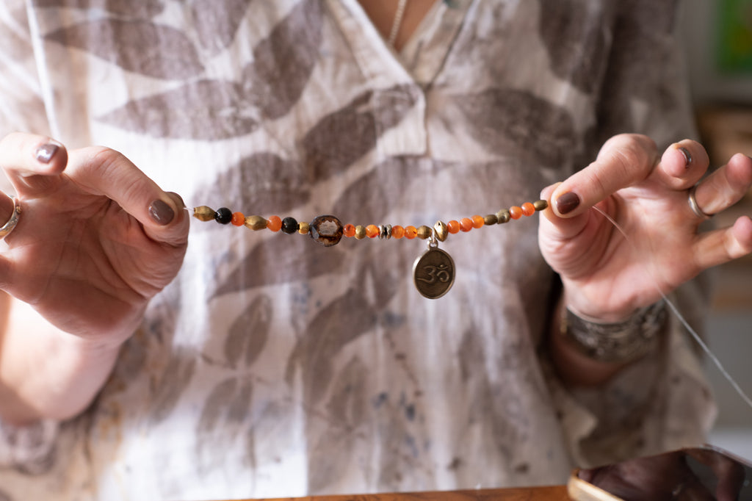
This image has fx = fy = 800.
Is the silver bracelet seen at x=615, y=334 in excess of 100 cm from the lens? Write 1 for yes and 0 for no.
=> 0
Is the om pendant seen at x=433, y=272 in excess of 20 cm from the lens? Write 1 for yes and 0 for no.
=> 1
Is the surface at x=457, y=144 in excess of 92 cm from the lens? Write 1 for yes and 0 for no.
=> 0
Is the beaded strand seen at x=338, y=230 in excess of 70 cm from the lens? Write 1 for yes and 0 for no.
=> 0
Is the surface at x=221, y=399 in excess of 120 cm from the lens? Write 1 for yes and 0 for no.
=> 0
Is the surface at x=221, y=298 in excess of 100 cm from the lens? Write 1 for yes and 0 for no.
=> 0
